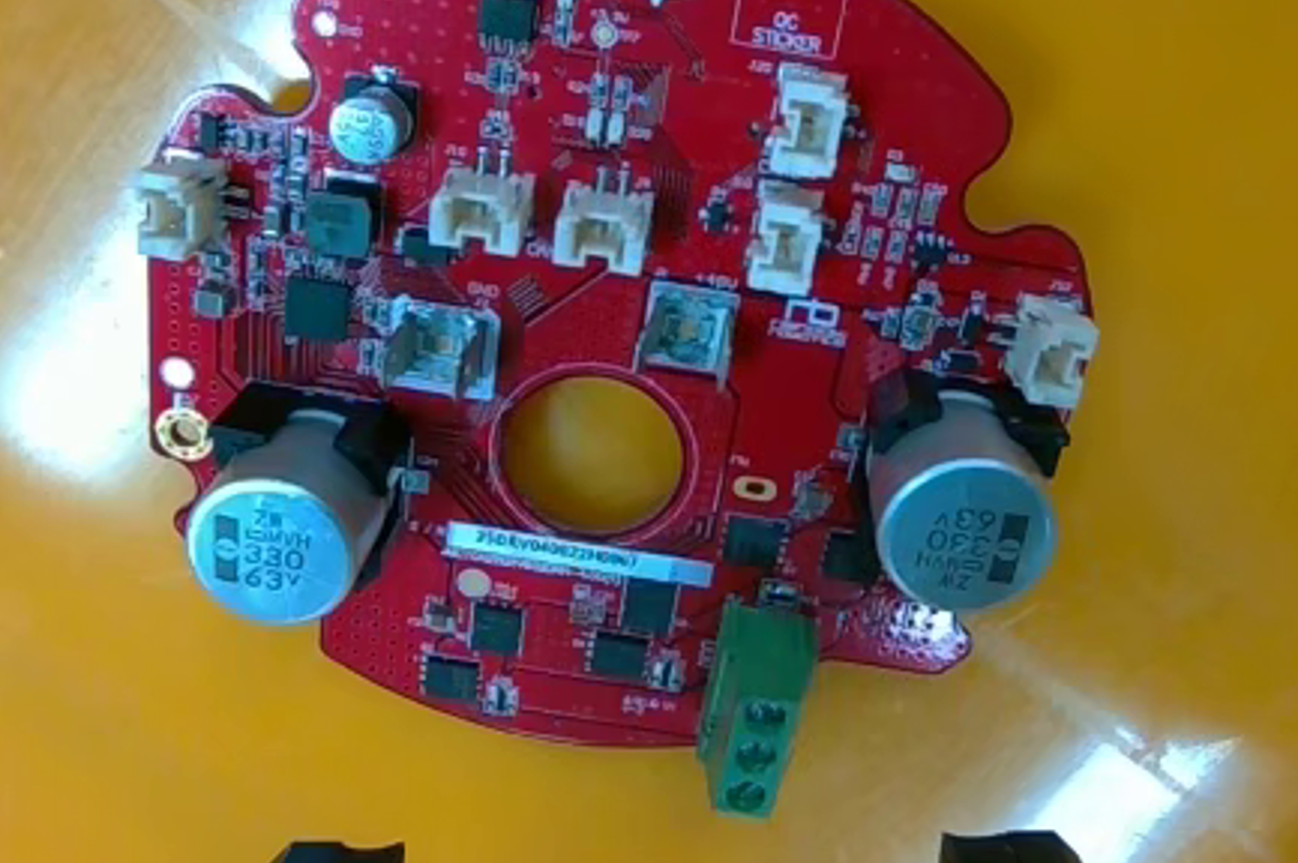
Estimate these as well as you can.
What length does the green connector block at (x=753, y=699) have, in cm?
2.0cm, roughly.
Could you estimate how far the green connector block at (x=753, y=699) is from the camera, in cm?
It's 11.3cm away.
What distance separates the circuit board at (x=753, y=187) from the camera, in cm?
The camera is 10.8cm from the circuit board at (x=753, y=187).
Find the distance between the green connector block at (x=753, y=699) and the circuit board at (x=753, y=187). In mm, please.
Best guess: 49mm.
